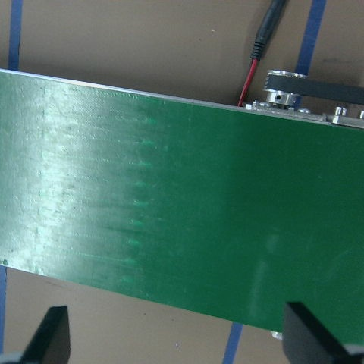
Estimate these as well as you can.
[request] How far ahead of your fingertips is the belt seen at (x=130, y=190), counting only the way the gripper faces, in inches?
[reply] around 3.7in
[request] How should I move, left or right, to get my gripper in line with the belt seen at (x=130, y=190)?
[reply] left
